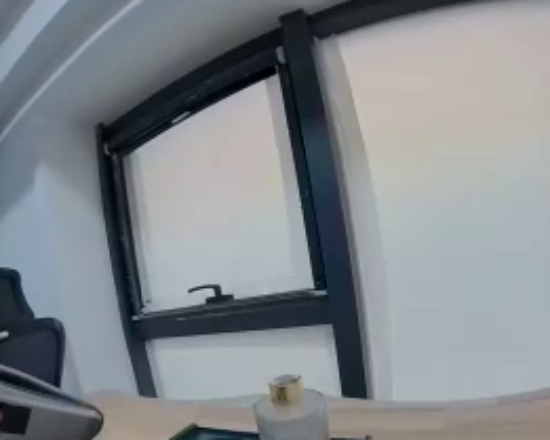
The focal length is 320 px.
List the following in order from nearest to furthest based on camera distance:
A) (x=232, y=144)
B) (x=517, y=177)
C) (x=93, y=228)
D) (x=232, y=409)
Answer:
(x=232, y=409), (x=517, y=177), (x=232, y=144), (x=93, y=228)

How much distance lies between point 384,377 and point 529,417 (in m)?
0.523

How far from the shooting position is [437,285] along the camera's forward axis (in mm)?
778

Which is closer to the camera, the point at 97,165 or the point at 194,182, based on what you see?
the point at 194,182

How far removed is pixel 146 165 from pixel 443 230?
105.7 cm

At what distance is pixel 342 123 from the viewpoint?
0.930 meters

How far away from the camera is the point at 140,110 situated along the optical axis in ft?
4.025

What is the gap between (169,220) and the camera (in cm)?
116.3

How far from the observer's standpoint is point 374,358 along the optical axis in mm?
808

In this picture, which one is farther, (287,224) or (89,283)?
(89,283)

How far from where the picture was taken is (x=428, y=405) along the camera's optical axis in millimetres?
437

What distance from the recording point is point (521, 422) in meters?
0.312

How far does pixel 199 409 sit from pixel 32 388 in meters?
0.475

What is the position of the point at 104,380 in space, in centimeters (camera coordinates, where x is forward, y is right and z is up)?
(100.2, -64.9, -55.8)

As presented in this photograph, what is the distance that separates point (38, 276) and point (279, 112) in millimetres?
1038

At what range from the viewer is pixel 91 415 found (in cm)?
17.5

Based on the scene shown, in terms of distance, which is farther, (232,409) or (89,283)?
(89,283)

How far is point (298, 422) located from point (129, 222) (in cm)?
119.0

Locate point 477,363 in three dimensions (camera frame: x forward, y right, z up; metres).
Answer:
(0.700, 0.550, -0.358)

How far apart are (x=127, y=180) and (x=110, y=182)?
0.068 metres

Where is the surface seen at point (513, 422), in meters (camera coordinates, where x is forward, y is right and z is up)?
(0.319, 0.342, -0.265)

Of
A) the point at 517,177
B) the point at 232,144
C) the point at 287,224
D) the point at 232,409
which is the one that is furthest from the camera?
the point at 232,144

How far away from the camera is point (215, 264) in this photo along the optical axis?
1067 millimetres
